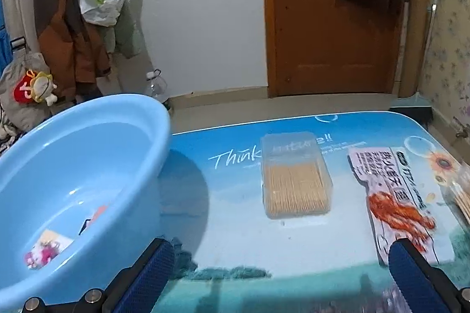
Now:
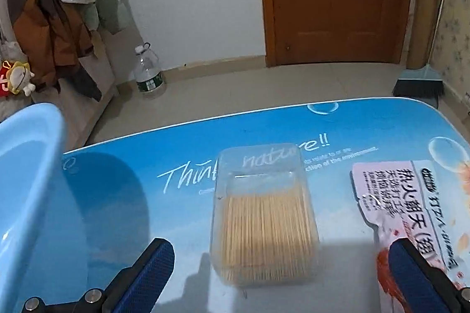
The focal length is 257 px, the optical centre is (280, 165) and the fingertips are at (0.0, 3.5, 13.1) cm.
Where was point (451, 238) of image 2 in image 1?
[421, 193]
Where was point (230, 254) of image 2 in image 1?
[273, 198]
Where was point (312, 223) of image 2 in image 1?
[326, 181]
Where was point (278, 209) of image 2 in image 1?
[303, 173]
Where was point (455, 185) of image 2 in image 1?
[424, 164]
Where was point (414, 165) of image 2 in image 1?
[391, 150]
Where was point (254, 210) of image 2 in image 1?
[287, 174]
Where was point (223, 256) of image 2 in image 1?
[269, 199]
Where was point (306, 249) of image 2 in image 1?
[323, 196]
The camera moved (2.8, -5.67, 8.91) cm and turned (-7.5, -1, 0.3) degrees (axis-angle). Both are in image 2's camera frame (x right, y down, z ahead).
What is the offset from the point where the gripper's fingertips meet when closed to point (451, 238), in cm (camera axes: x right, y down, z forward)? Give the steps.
In image 1: (421, 193)
Lens distortion: too large to triangulate
Depth: about 15.5 cm
Right of the camera: about 12.8 cm
Down from the camera: about 5.4 cm
Offset = (right, down, depth) - fingertips = (12.8, 5.4, 15.5) - (0.0, 3.5, 13.1) = (12.8, 1.9, 2.4) cm
Between the fingers? no
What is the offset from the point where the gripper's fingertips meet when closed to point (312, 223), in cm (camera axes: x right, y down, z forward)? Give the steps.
In image 1: (326, 181)
Lens distortion: small
Corrected for the turn = (326, 181) rotated by (7.5, 1, -0.3) degrees = (331, 147)
Parallax in y = 147 - 223 = -76 px
Pixels from centre = 147 - 165 = -18 px
Depth = (focal length * move down - pixels from centre * move ahead) / parallax = (257 * (-5.67) - (-18) * 8.91) / (-76) = (-1457.19 - (-160.38)) / (-76) = -1296.81 / (-76) = 17.1 cm
Right of the camera = (x - centre x) * depth / focal length = (312 - 280) * 17.1 / 257 = 2.1 cm
Down from the camera = (y - centre y) * depth / focal length = (223 - 165) * 17.1 / 257 = 3.9 cm
Offset = (right, down, depth) - fingertips = (2.1, 3.9, 17.1) - (0.0, 3.5, 13.1) = (2.1, 0.4, 4.0) cm
Between the fingers? no
